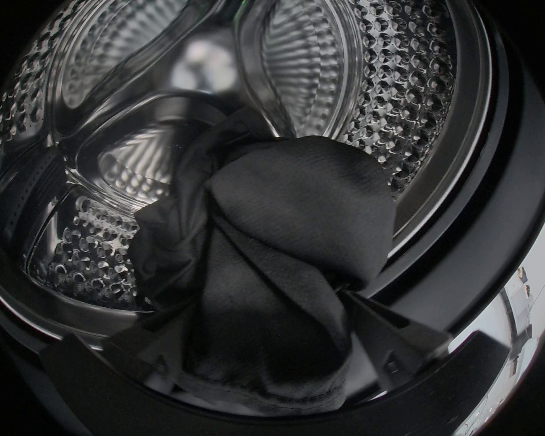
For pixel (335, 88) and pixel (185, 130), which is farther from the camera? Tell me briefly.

pixel (335, 88)

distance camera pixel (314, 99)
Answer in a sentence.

It's 197 mm away.

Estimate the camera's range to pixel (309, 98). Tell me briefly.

About 192 mm from the camera.

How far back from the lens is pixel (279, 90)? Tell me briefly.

Looks like 164 mm.

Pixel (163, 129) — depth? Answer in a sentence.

The depth is 143 mm.

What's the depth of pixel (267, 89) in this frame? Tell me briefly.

Roughly 156 mm.

